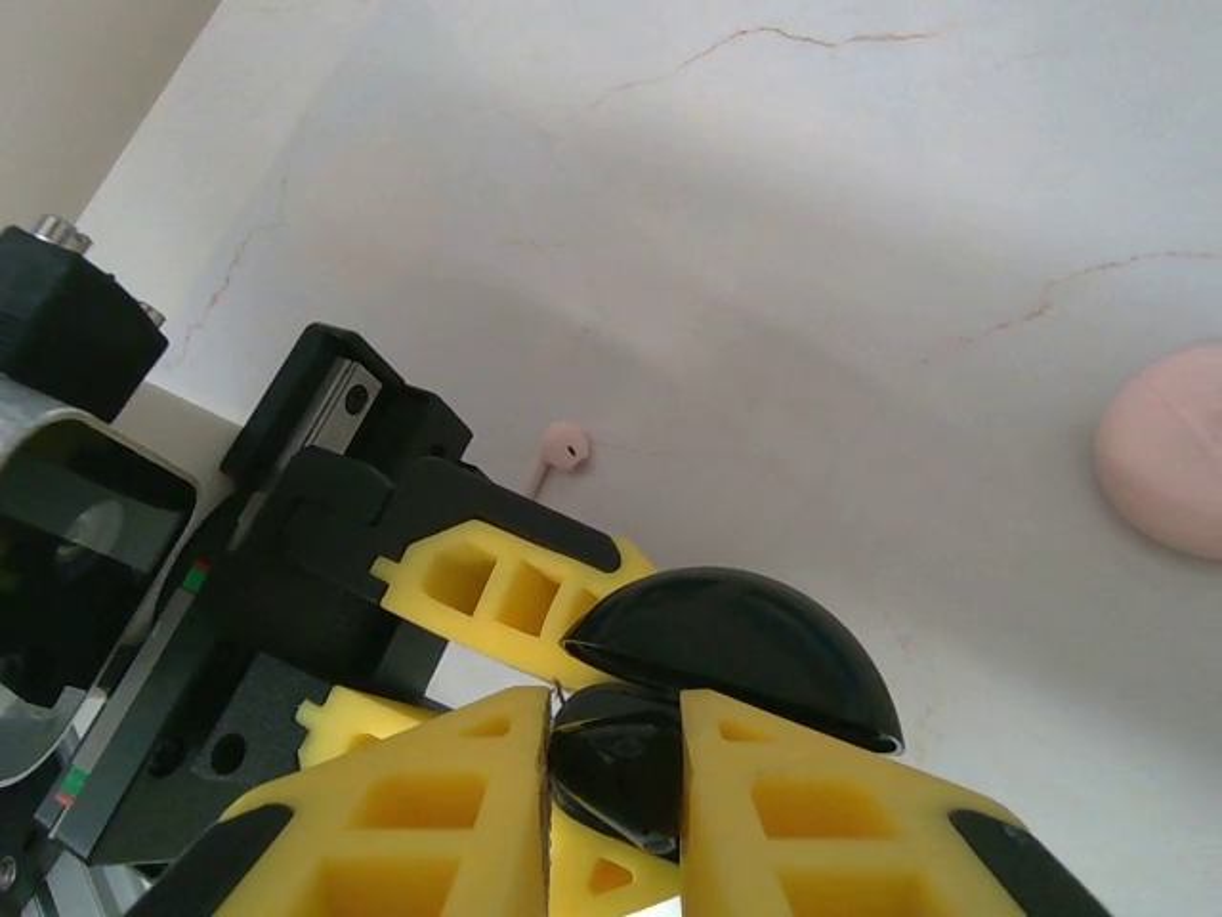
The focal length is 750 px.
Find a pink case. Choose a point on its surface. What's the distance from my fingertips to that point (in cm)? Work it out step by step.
Where the fingertips would meet: pixel (618, 727), depth ≈ 9.4 cm
Pink case: pixel (1169, 449), depth ≈ 16.4 cm
Ahead = object depth - fingertip depth = 16.4 - 9.4 = 7.0 cm
Right of the fingertips ≈ 12.3 cm
Down from the fingertips ≈ -3.6 cm
Distance = √(ahead² + right² + down²) = √(7.0² + 12.3² + (-3.6)²) = 14.6 cm
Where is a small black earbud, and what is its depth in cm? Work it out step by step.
Position in the image: (615, 765)
Edge pixels: (612, 836), (619, 685)
Size in the image = √((619 - 612)² + (836 - 685)²) = 151 px
Actual size ≈ 1.8 cm
Depth = focal length × actual size / size in the image = 750 × 1.8 / 151 = 8.9 cm
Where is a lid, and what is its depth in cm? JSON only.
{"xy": [736, 640], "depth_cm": 9.5}
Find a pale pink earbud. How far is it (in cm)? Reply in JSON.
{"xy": [566, 449], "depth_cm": 25.4}
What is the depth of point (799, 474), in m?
0.222
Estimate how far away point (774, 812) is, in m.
0.071
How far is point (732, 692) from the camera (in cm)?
9.5
